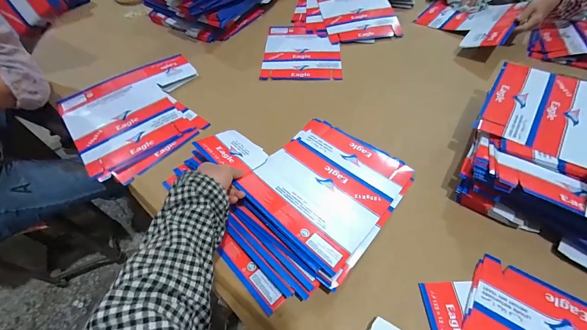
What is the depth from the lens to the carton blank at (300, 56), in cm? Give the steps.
Edge pixels: (263, 54), (341, 55)
Real size parallel to the image plane ≈ 24.1 cm
Size in the image = sqrt((341 - 263)^2 + (55 - 54)^2) = 78 px
Focal length ≈ 280 px
Distance = focal length * real size / size in the image = 280 * 24.1 / 78 = 86.5 cm
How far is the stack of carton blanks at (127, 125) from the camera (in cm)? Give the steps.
Edge pixels: (69, 132), (198, 74)
Real size parallel to the image plane ≈ 35.8 cm
Size in the image = sqrt((198 - 69)^2 + (132 - 74)^2) = 141 px
Distance = focal length * real size / size in the image = 280 * 35.8 / 141 = 71.1 cm
